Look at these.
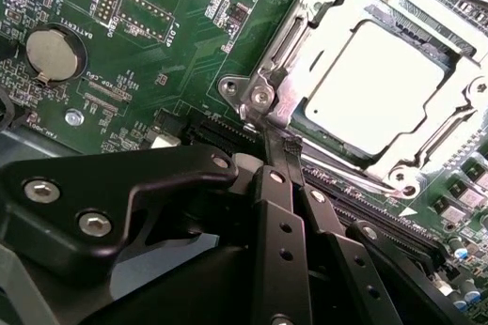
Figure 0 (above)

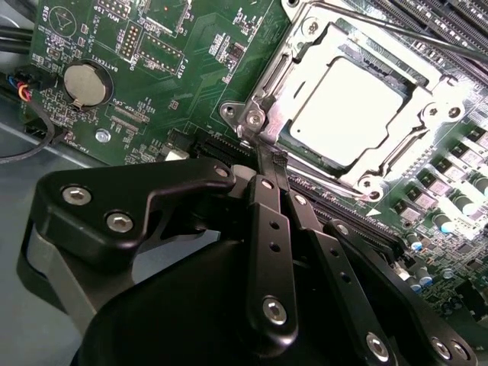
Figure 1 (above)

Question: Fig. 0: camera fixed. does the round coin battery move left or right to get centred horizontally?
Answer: Right

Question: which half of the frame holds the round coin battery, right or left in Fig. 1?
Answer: Left

